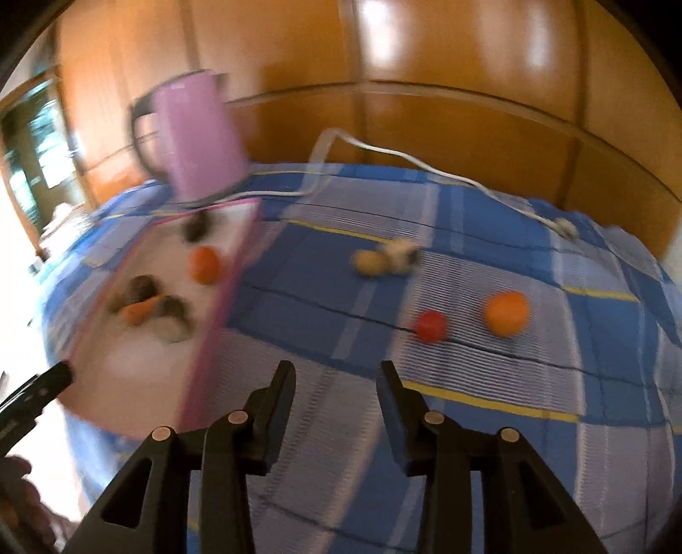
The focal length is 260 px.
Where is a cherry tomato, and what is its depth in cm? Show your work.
Pixel: (432, 324)
Opposite edges: (430, 310), (430, 343)
Apparent size = 343 − 310 = 33 px
Real size ≈ 2.5 cm
Distance from the camera = focal length × real size ÷ apparent size = 260 × 2.5 ÷ 33 = 19.7 cm
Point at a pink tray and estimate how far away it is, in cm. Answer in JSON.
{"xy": [136, 383], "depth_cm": 17.5}
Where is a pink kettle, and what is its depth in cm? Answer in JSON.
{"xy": [204, 162], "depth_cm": 34.9}
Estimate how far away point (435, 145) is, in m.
0.373
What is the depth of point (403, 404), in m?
0.084
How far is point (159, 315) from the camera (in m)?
0.182
